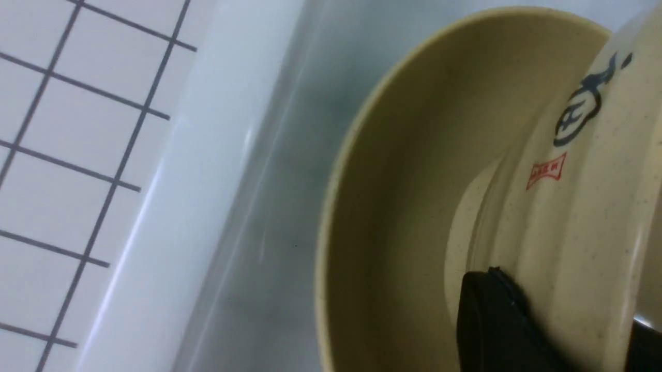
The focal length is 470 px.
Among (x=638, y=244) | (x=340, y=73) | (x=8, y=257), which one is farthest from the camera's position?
(x=340, y=73)

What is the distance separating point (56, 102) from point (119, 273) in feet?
0.311

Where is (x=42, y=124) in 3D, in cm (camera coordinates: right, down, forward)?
(-14.7, -3.4, 23.8)

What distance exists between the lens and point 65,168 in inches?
9.42

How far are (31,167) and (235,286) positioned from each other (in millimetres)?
118

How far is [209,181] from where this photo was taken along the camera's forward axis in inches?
9.47

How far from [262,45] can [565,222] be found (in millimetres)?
202

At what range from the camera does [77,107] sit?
24.3 cm

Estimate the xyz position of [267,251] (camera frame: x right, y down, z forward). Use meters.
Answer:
(-0.036, 0.033, 0.254)

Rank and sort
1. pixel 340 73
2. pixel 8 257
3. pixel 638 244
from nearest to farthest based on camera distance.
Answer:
pixel 638 244 < pixel 8 257 < pixel 340 73

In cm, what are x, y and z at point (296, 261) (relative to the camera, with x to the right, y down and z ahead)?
(-2.0, 3.9, 25.8)

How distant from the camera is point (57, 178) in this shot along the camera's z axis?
0.780ft

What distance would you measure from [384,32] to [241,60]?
0.091 metres

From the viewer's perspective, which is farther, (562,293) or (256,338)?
(256,338)

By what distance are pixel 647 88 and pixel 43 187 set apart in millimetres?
254

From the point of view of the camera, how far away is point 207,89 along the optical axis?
0.798 feet

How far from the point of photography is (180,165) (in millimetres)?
238

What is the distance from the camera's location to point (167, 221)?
0.234 metres

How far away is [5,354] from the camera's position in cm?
22.4

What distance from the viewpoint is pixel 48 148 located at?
0.238 meters

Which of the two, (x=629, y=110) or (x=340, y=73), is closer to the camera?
(x=629, y=110)

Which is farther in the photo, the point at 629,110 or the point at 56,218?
the point at 56,218

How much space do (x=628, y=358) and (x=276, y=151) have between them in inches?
8.00
